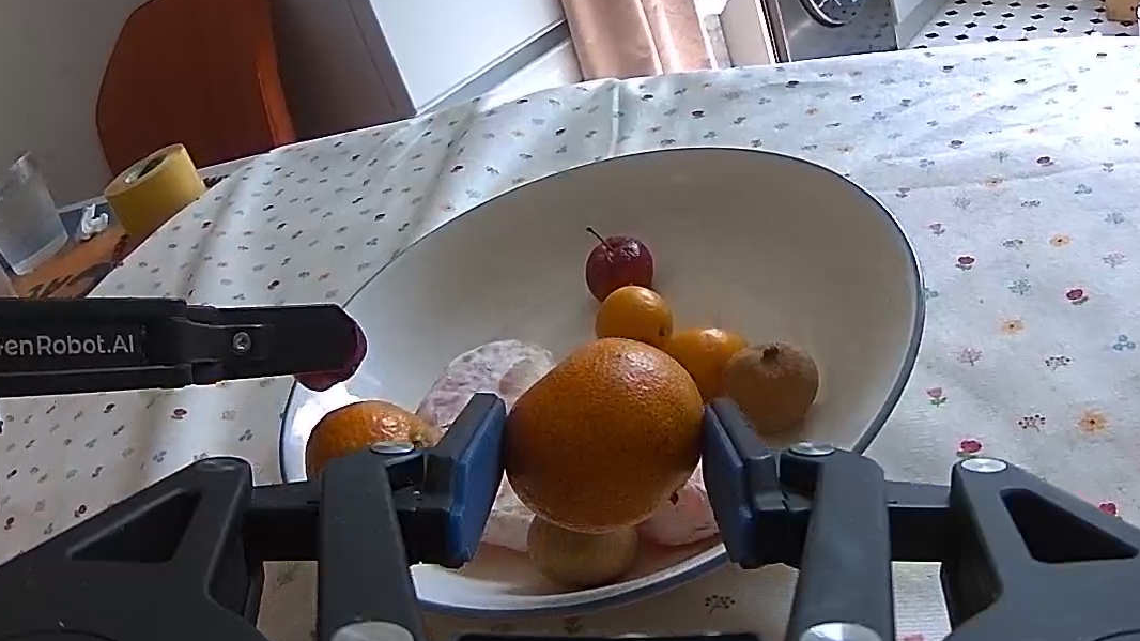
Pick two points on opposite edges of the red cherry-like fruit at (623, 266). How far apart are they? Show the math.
True span ≈ 2.4 cm
Endpoints: (586, 264), (653, 268)
Span in the image = √((653 − 586)² + (268 − 264)²) = 67 px
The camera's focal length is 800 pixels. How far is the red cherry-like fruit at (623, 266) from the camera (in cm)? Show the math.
Distance = focal length × true span / span in the image = 800 × 2.4 / 67 = 28.7 cm
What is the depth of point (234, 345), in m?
0.160
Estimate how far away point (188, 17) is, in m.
1.118
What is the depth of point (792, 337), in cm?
24.5
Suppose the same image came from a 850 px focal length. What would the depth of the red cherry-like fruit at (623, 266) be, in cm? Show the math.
Distance = focal length × true span / span in the image = 850 × 2.4 / 67 = 30.4 cm
